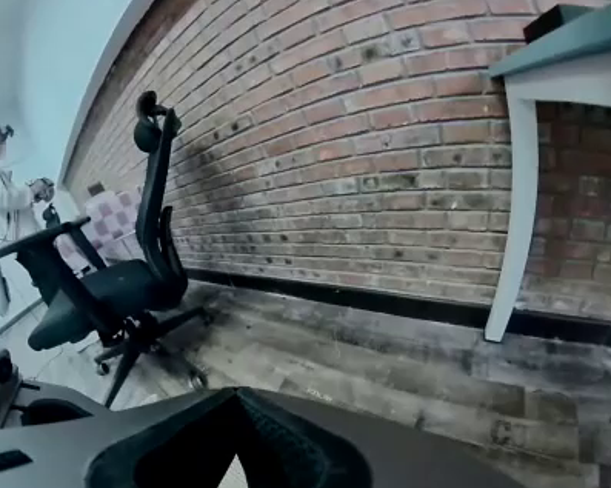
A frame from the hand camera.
Question: So how far away from us is the spot at pixel [374, 381] in this picture? No need to be exact. Tell me briefly.
Answer: About 65 centimeters from the camera.

Question: What's the range from the camera to the black office chair at [111, 291]? No need to be exact. Tell me briefly.
Answer: Maybe 59 centimeters.

Question: Which object, the spot at pixel [137, 293] or the spot at pixel [288, 220], has more distance to the camera? Answer in a sentence.
Answer: The spot at pixel [288, 220] is more distant.

Question: For this image, determine the depth of the spot at pixel [287, 250]. No need to be exact. Tell me briefly.
Answer: About 100 centimeters from the camera.

Question: Which lies at the greater depth: the spot at pixel [279, 131] or the spot at pixel [339, 397]? Answer in a sentence.
Answer: The spot at pixel [279, 131] is more distant.

